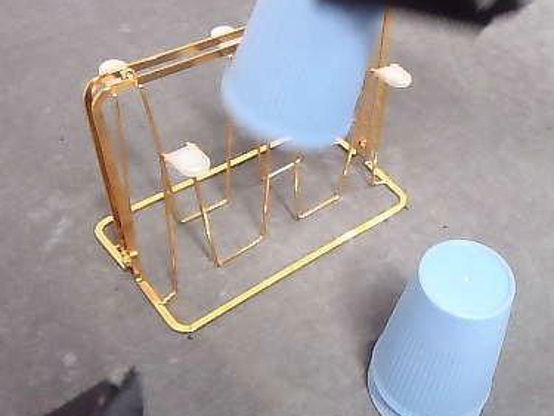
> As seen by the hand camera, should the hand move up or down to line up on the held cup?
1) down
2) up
2)
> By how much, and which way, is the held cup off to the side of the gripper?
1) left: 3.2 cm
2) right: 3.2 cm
1)
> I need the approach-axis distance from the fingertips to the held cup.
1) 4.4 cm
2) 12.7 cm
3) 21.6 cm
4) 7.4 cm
3)
